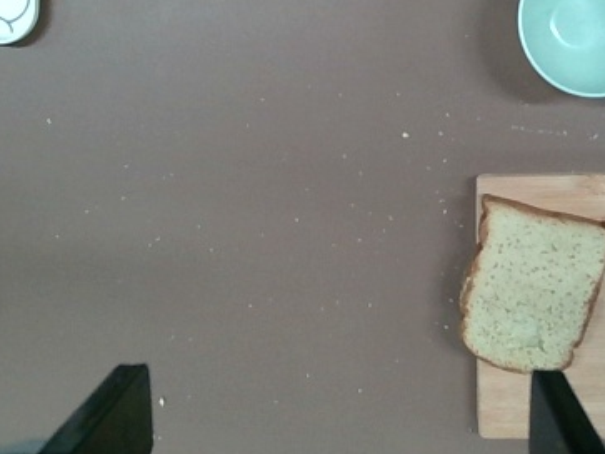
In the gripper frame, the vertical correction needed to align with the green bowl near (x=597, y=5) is 13.3 centimeters up.
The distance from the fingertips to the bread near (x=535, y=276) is 39.4 centimeters.
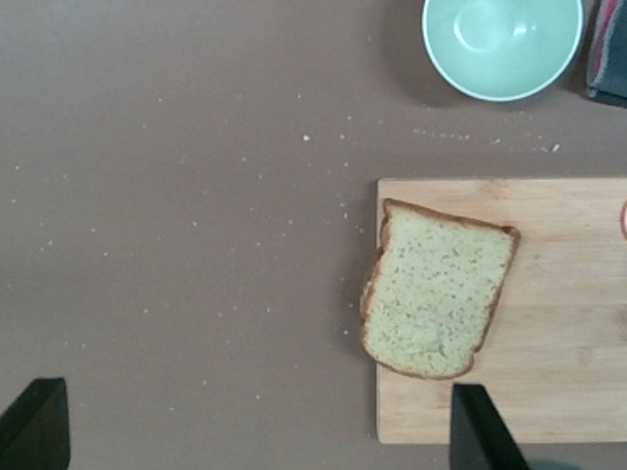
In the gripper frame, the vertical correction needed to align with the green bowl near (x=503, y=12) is 13.7 centimeters up.
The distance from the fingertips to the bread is 38.8 centimeters.
